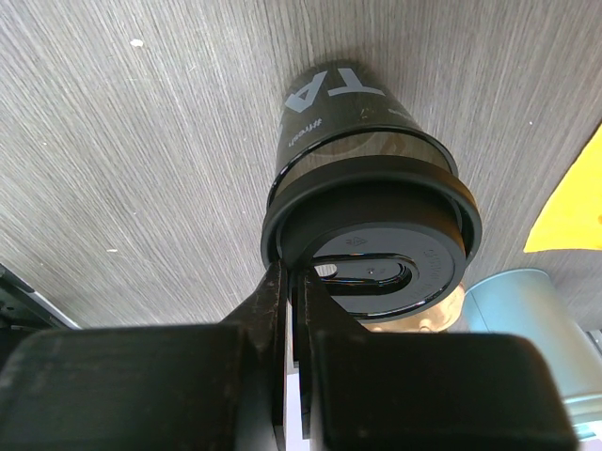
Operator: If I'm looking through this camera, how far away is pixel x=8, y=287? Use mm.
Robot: approximately 341 mm
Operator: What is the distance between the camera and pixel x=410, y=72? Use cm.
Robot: approximately 22.3 cm
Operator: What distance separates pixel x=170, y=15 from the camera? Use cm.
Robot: approximately 18.6 cm
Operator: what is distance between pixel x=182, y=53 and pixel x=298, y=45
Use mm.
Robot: approximately 64 mm
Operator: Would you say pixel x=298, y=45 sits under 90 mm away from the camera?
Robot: nope
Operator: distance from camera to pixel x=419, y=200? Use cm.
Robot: approximately 12.4 cm
